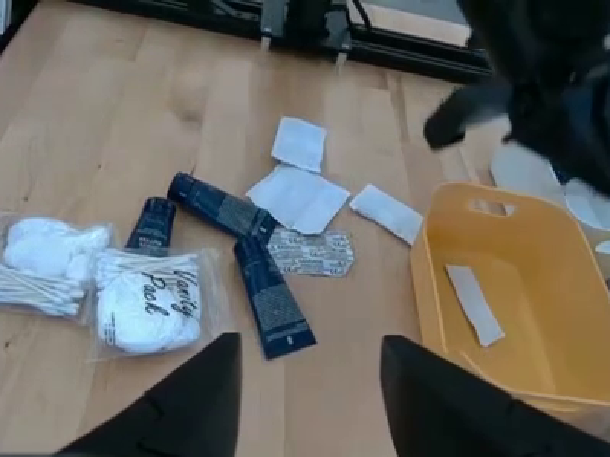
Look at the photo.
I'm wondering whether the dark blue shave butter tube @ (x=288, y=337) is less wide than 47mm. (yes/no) Yes
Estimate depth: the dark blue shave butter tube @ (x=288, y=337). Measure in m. Approximately 0.400m
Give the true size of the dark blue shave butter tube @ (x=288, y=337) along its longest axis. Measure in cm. Approximately 10.4cm
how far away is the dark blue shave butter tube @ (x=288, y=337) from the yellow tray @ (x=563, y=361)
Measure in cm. Approximately 23.9cm
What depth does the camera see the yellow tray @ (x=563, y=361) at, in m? Approximately 0.423m
